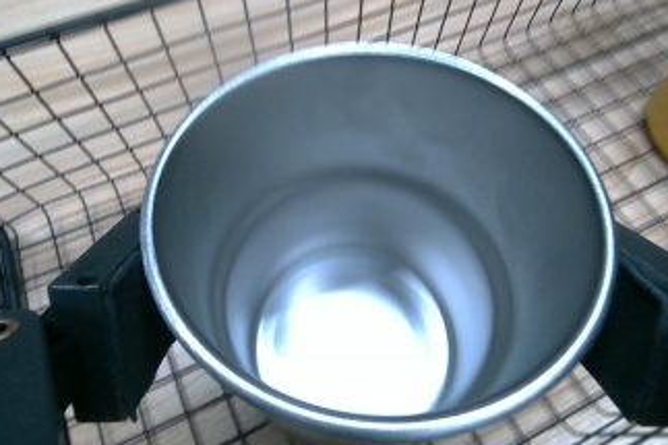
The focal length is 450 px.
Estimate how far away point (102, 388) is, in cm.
6.8
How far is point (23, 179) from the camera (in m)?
0.18
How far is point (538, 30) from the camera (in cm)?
21.4
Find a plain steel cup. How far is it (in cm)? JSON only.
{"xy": [377, 222], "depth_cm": 12.7}
